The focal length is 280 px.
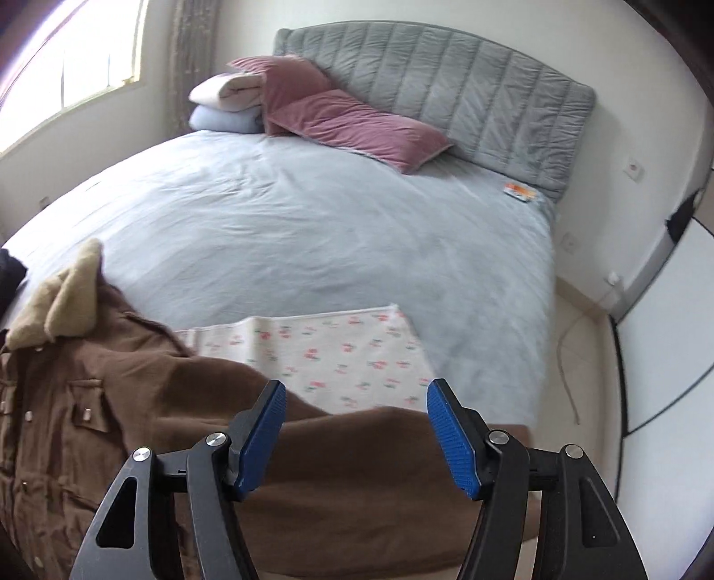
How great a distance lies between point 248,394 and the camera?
0.773ft

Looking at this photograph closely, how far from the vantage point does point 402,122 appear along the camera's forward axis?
83.4cm

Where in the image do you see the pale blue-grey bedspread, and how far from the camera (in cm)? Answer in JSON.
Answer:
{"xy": [313, 232], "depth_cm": 47.9}

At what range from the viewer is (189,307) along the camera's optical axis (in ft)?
1.081

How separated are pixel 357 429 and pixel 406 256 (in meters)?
0.332

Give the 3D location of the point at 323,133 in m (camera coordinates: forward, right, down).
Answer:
(0.880, -0.130, -0.684)

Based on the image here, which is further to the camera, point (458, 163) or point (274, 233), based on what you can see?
point (458, 163)

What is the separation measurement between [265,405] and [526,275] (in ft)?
1.838

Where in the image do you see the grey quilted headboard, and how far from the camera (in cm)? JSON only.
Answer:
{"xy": [469, 89], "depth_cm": 79.3}

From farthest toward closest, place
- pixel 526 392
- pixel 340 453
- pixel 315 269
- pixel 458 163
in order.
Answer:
pixel 458 163 > pixel 315 269 > pixel 526 392 > pixel 340 453

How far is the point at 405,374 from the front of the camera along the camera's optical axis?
12.15 inches

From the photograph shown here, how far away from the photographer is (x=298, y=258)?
0.422m

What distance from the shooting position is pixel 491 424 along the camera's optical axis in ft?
0.902

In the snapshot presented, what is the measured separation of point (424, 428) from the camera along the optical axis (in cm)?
22.3

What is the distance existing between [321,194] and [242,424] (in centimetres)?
60.7

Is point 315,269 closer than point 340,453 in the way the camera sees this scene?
No

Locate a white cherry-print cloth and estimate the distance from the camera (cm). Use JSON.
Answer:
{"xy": [339, 353], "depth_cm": 31.7}

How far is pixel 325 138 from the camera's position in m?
0.881

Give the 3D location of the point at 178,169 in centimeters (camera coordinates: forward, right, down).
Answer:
(69.4, -60.6, -48.8)

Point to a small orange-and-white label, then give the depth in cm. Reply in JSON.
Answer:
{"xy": [520, 192], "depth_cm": 83.3}

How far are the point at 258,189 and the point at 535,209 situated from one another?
2.909ft
